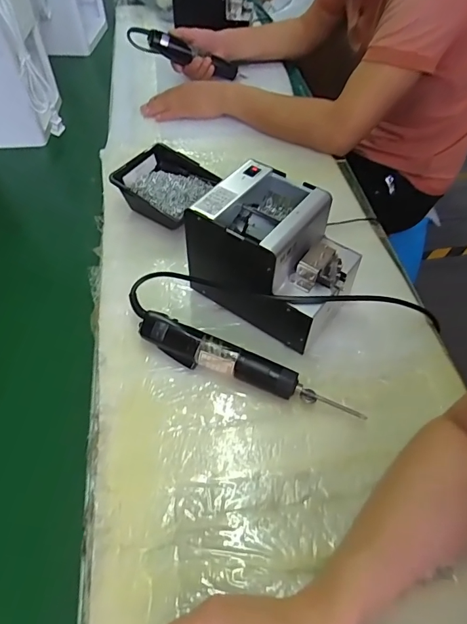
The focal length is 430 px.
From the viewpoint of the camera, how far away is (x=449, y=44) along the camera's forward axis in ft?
2.28

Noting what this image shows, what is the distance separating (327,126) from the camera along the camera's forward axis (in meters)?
0.76

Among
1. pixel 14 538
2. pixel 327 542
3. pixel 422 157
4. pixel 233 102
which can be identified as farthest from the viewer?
pixel 422 157

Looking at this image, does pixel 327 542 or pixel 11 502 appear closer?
pixel 327 542

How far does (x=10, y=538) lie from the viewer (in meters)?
0.68

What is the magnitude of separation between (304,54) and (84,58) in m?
0.58

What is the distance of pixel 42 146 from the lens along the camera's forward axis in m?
0.86

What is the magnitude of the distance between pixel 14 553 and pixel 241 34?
42.15 inches

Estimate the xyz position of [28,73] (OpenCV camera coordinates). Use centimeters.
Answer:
(-34.5, -40.2, 72.8)

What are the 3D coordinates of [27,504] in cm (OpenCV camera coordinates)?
(-33.3, 31.0, 69.7)

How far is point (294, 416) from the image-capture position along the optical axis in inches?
19.08

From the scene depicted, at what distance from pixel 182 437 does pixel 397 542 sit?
8.95 inches

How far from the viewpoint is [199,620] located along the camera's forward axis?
1.042 ft

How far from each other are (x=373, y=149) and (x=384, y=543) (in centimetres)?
79.9

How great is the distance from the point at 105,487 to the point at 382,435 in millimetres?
297

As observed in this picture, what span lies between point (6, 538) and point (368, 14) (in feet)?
3.57

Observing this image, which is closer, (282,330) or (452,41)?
(282,330)

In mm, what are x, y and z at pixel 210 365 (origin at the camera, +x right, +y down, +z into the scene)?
(-26, 62, 499)

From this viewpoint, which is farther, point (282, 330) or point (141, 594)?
point (282, 330)

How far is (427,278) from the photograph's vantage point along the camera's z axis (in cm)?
165.3

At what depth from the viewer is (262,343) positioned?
1.828ft

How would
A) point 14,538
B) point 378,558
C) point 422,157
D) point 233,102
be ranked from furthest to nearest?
point 422,157 > point 233,102 > point 14,538 > point 378,558

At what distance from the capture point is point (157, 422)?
18.81 inches
